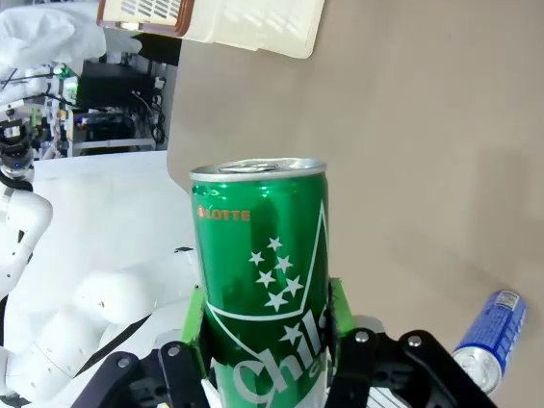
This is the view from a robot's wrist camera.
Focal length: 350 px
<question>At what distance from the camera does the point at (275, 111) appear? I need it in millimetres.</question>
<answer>525 millimetres</answer>
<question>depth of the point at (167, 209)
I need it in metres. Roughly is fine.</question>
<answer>1.79 metres</answer>
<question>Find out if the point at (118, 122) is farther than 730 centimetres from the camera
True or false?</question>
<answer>False</answer>
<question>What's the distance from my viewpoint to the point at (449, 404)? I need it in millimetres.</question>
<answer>78 millimetres</answer>
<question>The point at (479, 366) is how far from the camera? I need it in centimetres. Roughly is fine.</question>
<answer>22 centimetres</answer>
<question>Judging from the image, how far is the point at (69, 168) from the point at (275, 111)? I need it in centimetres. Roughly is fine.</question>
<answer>135 centimetres</answer>
